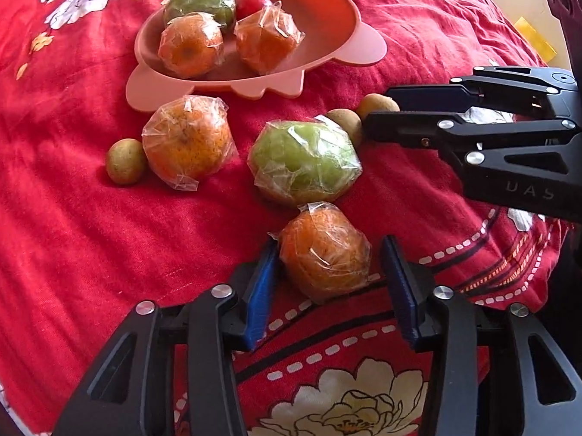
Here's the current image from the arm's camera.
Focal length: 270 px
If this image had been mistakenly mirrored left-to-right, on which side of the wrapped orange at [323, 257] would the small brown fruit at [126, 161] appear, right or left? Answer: right
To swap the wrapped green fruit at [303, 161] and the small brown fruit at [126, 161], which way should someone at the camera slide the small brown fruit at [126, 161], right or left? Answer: right
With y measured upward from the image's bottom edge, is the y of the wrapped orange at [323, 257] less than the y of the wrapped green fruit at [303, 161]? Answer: yes
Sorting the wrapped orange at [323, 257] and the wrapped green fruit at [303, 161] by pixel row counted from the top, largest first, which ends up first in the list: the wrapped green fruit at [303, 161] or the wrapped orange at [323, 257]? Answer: the wrapped orange
